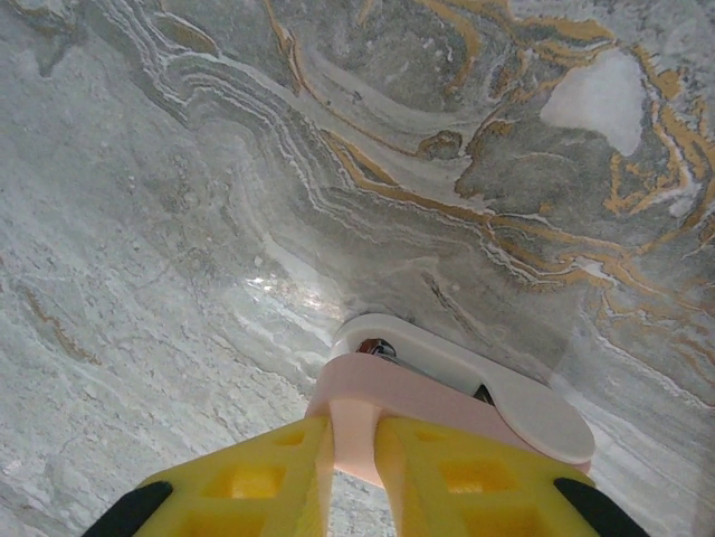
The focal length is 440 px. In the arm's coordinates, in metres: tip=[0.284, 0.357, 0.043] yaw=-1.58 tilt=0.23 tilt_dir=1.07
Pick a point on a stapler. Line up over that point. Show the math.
Stapler: pixel (447, 392)
Going straight down, the gripper lands at: (363, 434)
Error right in the image ≈ 0.017 m
Error up in the image ≈ 0.004 m
Image right, in the arm's axes = (cos(yaw), sin(yaw)) = (cos(-1.58), sin(-1.58)) = (-0.009, -1.000)
Image up, in the arm's axes = (-sin(yaw), cos(yaw)) = (1.000, -0.009)
Move = error right · image right + error up · image up = 0.017 · (-0.009, -1.000) + 0.004 · (1.000, -0.009) = (0.004, -0.017) m
New position = tip + move = (0.284, 0.357) + (0.004, -0.017) = (0.288, 0.340) m
Length of the move = √(0.004² + (-0.017)²) = 0.017 m
Lined up before moving (within 0.02 m)? 0.017 < 0.02, so yes
